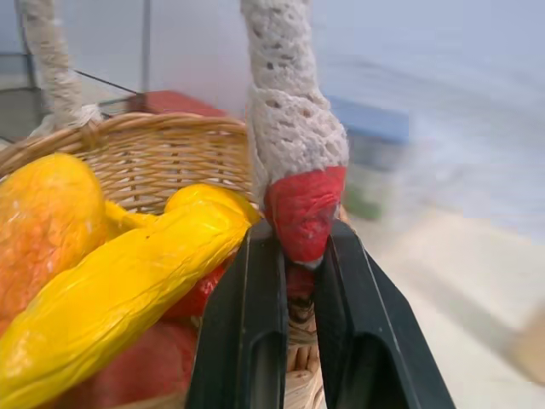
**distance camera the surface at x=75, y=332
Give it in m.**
0.104 m.

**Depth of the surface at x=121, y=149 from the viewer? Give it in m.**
0.228 m.

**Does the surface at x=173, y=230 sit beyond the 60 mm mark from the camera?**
Yes.

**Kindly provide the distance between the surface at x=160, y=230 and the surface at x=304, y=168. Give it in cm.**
9.2 cm.

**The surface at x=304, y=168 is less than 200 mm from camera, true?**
Yes.

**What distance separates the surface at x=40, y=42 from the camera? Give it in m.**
0.179 m.

